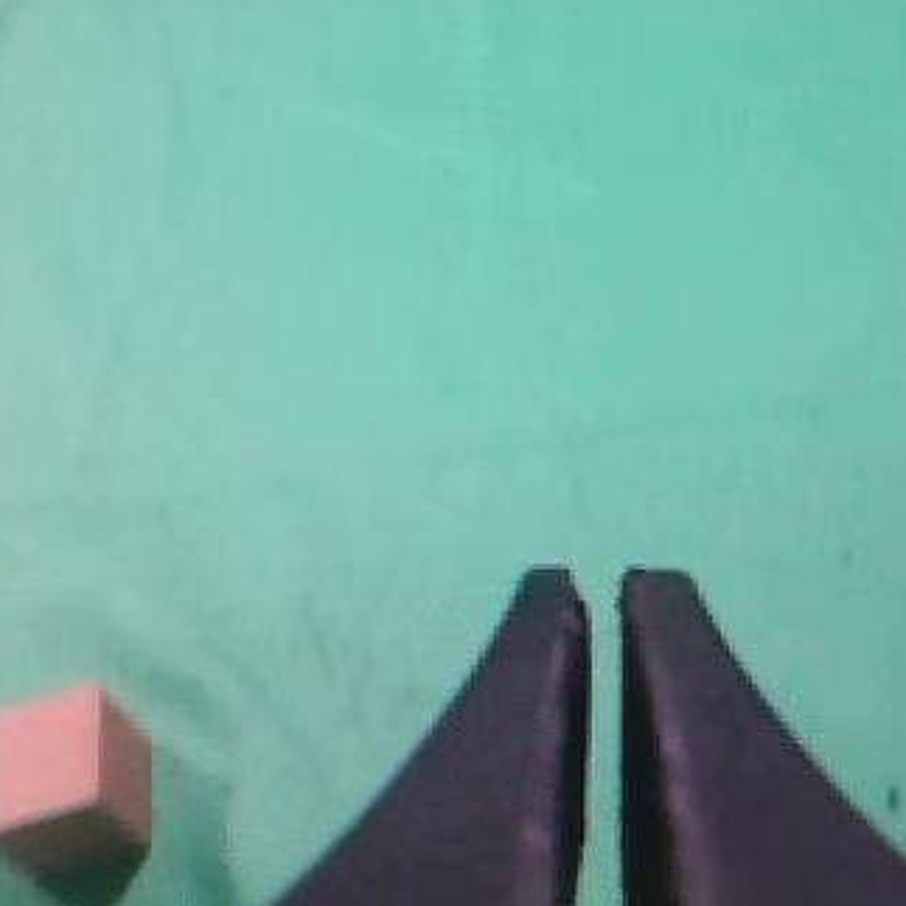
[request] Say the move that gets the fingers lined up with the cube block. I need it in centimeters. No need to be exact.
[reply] left by 12 centimetres, down by 16 centimetres
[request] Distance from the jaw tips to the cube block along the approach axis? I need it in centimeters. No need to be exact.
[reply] approx. 15 centimetres
